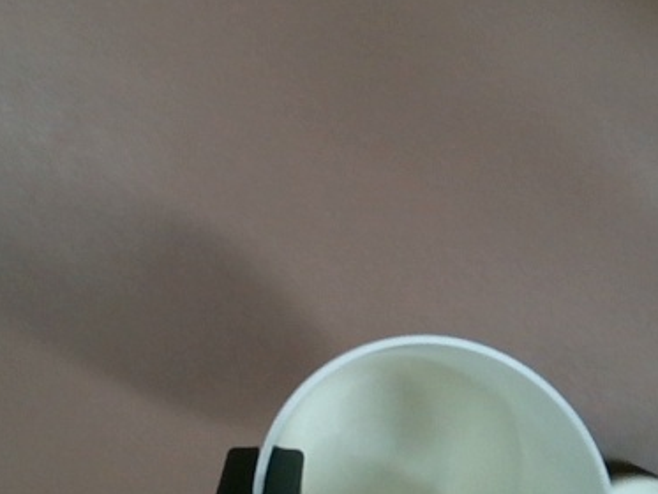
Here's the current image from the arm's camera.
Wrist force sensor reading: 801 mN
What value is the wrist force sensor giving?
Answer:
801 mN
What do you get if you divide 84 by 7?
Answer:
12
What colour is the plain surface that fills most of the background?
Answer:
Pinkish brown
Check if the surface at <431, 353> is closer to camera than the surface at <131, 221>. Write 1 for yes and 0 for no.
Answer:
1
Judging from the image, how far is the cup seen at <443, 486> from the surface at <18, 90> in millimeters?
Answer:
233 millimetres.
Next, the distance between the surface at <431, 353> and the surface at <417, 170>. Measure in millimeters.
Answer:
134 millimetres.
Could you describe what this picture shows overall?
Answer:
A white cup, seen from above and cut off by the bottom edge, has a dark gripper finger on either side of its rim at the left. Behind it is a plain brownish surface with a soft shadow across the left side.
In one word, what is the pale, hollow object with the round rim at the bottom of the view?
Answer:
Cup
